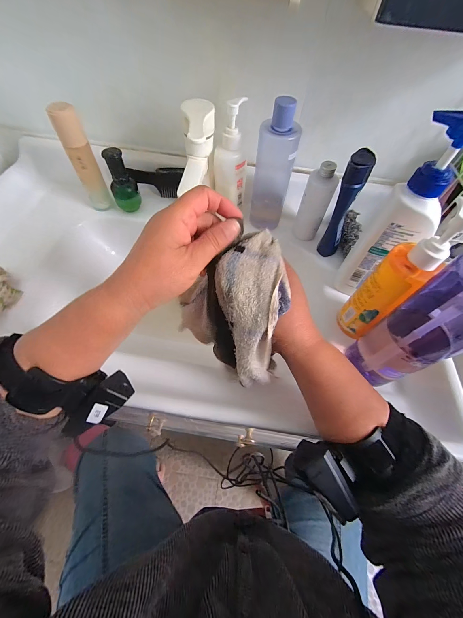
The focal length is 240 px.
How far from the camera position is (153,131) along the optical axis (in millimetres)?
484

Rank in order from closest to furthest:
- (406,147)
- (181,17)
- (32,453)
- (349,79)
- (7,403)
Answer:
1. (7,403)
2. (32,453)
3. (181,17)
4. (349,79)
5. (406,147)

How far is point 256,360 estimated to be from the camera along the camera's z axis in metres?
0.244

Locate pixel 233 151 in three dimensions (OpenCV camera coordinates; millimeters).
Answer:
(4, -255, 393)

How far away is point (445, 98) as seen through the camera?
37.2 cm

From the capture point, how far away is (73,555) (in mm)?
420

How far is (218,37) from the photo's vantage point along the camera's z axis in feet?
1.162

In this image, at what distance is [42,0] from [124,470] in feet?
2.589

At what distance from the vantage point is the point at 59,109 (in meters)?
0.354

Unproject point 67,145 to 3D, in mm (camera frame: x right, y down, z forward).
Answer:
(-262, -261, 388)

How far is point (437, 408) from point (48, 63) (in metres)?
0.798

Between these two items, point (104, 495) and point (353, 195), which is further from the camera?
point (104, 495)

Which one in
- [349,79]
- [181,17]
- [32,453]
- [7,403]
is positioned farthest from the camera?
[349,79]

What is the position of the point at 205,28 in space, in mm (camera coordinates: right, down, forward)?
(-37, -402, 349)

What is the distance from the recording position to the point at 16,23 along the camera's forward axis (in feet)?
1.238

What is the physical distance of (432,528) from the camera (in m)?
0.195

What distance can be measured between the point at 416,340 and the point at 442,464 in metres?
0.120

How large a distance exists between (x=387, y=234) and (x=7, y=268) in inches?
22.63

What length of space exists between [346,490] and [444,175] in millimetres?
328

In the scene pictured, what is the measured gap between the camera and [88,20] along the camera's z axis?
0.368 metres

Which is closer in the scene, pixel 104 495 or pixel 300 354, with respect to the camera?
pixel 300 354

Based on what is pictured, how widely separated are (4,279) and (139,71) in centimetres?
41.0

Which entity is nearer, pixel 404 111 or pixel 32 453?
pixel 32 453
